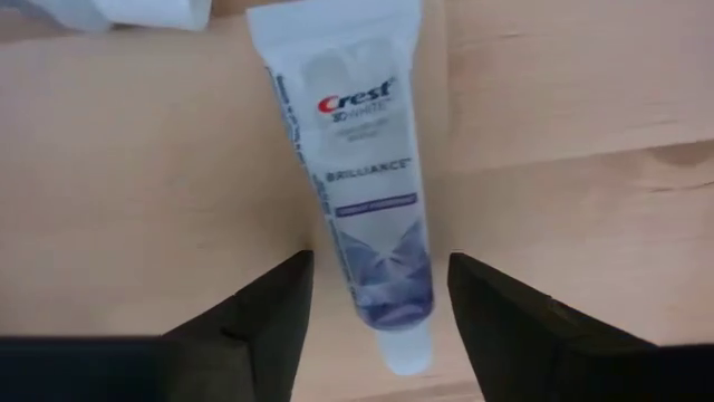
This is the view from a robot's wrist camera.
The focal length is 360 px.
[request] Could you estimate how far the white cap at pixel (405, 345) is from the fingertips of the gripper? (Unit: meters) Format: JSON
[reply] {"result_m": 0.028}
